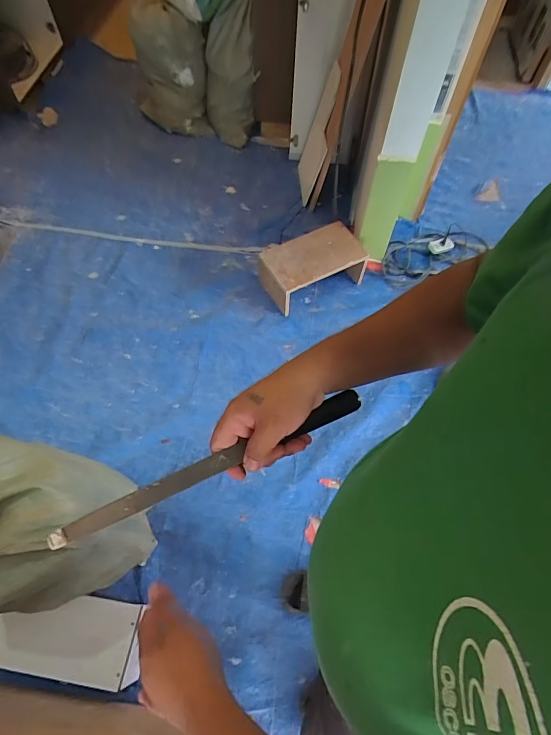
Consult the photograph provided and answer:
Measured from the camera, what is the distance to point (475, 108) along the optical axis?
220.1cm

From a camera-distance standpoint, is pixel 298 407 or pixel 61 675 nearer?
pixel 298 407

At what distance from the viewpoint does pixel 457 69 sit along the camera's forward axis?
1.272 m

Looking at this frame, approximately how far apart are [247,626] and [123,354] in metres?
1.006

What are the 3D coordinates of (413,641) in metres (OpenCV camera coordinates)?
(0.079, 0.157, 0.236)

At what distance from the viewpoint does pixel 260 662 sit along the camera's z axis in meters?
1.111

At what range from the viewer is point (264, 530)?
1274 mm

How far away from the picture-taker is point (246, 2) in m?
1.504

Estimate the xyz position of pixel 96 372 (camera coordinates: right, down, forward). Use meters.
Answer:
(-0.667, 0.017, 1.534)

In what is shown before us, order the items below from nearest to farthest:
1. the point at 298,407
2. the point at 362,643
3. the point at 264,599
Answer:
the point at 362,643
the point at 298,407
the point at 264,599

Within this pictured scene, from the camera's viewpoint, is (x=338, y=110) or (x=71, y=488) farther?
(x=338, y=110)

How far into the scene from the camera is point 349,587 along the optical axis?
1.001 feet

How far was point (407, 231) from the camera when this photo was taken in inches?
69.85

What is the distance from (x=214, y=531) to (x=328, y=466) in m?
0.420

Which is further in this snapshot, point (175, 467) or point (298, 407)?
point (175, 467)

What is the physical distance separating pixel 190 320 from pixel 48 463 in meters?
0.860

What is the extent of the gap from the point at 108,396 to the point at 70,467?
59.0 cm

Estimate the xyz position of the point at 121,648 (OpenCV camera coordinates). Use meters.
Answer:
(-0.370, 0.673, 0.988)

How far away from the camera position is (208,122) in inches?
80.26

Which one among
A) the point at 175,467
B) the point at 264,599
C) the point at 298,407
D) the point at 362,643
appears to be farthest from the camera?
the point at 175,467

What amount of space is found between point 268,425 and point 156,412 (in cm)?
114.6

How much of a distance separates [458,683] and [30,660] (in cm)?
116.4

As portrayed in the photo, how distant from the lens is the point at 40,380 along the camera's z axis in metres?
1.525
